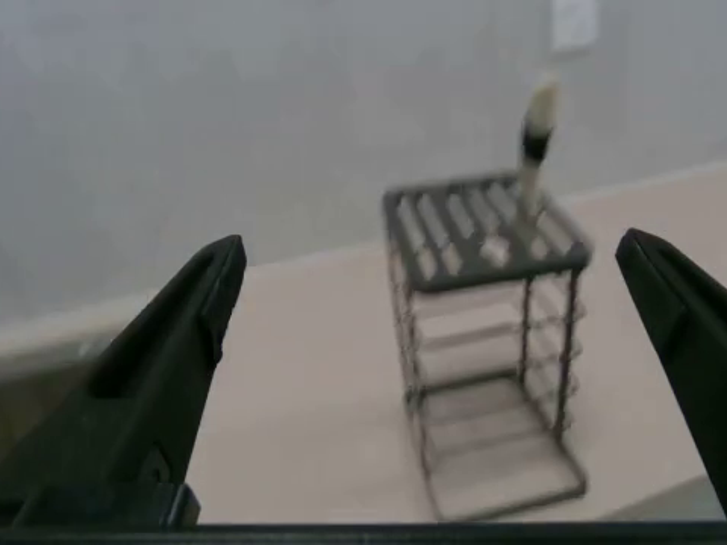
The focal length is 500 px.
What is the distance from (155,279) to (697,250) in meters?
0.796

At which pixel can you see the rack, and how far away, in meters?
(489, 342), 0.528 meters

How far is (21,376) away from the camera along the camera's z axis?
61.6 centimetres

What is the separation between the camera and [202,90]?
0.696 metres

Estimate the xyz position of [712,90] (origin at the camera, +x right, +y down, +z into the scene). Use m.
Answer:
(0.700, -0.367, 0.943)

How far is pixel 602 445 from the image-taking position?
38.8 centimetres

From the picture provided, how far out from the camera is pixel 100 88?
0.664m

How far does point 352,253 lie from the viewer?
2.567 feet

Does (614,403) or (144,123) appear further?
(144,123)

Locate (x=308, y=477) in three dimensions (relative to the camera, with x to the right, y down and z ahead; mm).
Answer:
(-43, 164, 397)

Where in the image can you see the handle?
[536,133]

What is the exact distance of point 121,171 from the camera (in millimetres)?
704

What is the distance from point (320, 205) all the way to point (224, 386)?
0.371 m

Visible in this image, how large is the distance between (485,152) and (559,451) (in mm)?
586

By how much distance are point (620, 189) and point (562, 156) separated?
0.488 feet

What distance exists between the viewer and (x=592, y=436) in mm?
397

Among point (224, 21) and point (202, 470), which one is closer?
point (202, 470)

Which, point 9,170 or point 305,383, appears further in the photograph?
point 9,170

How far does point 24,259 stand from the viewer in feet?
2.332
